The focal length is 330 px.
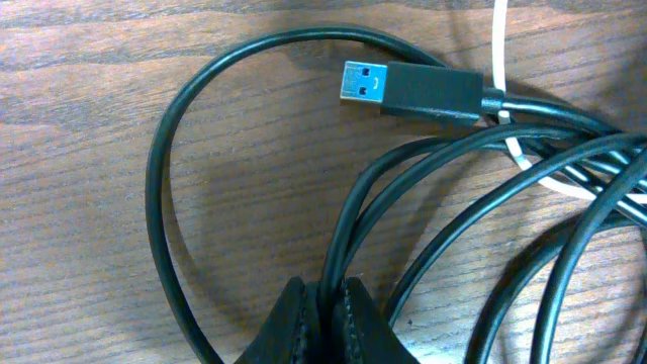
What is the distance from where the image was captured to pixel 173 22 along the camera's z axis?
112 millimetres

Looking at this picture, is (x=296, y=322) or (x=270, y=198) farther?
(x=270, y=198)

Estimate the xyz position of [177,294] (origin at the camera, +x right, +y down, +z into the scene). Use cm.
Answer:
(-4.7, 3.6, 10.3)

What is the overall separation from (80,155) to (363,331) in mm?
107

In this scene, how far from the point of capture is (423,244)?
107mm

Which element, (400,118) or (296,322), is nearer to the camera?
(296,322)

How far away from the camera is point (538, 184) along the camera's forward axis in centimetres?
10.9

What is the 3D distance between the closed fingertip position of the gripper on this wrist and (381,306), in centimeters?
2.3

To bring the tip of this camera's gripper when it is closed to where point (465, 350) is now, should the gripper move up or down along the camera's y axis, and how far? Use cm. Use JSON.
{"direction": "down", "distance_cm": 2.1}

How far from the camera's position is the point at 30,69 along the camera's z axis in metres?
0.111

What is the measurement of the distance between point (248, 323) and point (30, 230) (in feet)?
0.257

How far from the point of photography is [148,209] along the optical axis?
0.343 ft

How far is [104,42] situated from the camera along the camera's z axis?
0.111m

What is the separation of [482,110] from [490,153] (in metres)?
0.017

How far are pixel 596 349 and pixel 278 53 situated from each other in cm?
14.3

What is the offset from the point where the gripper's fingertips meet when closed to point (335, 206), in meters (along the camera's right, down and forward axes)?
(0.004, -0.026, 0.013)

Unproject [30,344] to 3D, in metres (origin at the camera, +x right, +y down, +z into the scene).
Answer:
(-0.095, 0.052, 0.105)

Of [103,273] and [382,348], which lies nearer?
[382,348]

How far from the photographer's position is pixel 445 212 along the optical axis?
10.8 cm

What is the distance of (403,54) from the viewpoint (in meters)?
0.109

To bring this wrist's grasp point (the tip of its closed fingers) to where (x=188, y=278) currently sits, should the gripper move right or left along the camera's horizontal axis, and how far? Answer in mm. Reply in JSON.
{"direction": "left", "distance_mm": 44}

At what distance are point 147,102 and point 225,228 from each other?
1.98 inches

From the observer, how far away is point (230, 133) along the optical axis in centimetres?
10.9

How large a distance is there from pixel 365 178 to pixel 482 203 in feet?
0.122

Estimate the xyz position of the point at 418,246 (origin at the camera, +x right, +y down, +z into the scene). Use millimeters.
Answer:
(30, 21, 107)
